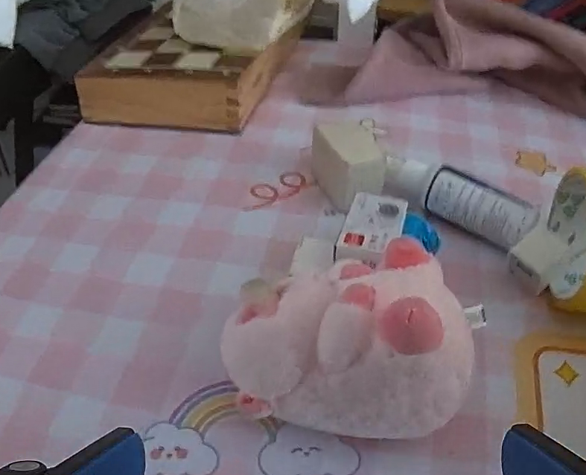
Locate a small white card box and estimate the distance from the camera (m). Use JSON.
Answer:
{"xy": [373, 229], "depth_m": 0.293}

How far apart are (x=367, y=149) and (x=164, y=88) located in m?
0.179

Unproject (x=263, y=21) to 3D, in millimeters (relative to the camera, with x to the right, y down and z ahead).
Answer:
(-25, -175, 426)

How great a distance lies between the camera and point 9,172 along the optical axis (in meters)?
0.942

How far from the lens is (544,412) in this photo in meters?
0.253

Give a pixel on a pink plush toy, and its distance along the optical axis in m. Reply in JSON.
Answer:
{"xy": [351, 361], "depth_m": 0.206}

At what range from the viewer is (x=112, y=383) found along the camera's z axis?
26.9cm

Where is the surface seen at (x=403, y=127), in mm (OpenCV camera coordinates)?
(91, -93, 455)

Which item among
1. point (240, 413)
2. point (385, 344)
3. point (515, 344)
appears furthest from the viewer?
point (515, 344)

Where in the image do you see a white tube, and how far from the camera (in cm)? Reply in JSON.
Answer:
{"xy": [466, 203], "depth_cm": 34.0}

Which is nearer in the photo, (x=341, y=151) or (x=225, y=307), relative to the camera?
(x=225, y=307)

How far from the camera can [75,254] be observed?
1.118 feet

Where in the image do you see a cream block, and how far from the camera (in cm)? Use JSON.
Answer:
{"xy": [347, 160], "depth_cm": 34.6}

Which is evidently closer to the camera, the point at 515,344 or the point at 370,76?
the point at 515,344

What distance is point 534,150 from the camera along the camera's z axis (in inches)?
17.32

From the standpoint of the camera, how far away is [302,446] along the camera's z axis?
9.60 inches

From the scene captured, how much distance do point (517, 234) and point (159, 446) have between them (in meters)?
0.239

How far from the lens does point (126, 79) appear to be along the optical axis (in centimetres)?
43.0

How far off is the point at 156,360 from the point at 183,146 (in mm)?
202

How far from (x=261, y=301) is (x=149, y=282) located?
0.376ft

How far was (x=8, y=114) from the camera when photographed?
1.750 ft
